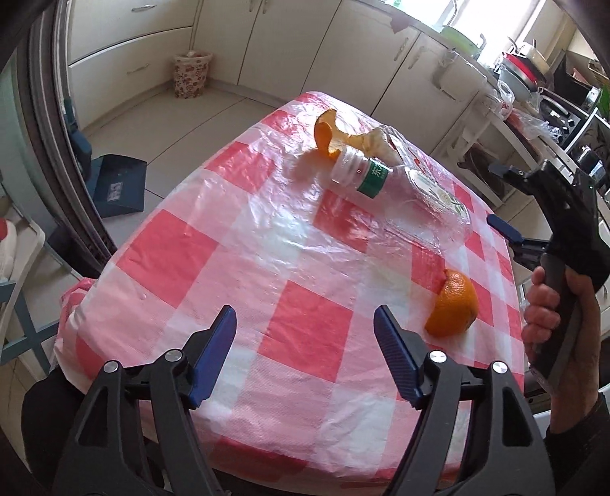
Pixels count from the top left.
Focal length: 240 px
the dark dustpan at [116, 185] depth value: 58 centimetres
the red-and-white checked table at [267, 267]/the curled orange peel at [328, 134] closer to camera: the red-and-white checked table
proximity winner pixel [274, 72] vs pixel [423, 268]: pixel [423, 268]
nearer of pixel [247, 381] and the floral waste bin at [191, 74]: pixel [247, 381]
